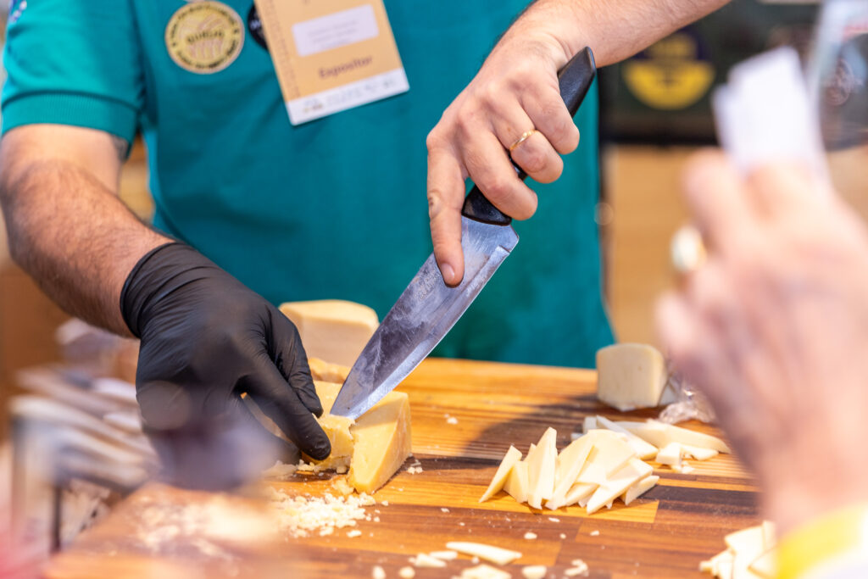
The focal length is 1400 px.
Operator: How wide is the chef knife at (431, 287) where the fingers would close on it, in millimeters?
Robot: 42 mm
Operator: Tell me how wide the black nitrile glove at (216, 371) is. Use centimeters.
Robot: 11.5 cm
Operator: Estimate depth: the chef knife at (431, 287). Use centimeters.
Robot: 97.2 cm
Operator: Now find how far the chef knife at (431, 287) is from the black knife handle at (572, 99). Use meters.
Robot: 0.162 m
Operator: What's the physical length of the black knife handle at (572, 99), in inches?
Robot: 5.5 in
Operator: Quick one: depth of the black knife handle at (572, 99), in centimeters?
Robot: 95.8 cm
